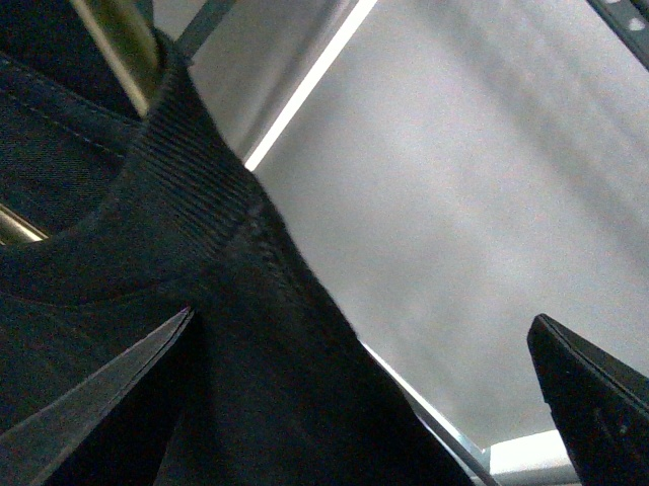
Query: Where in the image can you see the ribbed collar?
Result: column 193, row 203
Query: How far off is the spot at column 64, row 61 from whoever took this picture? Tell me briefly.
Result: The camera is 93 millimeters from the spot at column 64, row 61.
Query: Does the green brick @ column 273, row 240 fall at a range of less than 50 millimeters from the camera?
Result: I can't spot any green brick.
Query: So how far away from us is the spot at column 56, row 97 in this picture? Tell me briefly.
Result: 91 millimeters.
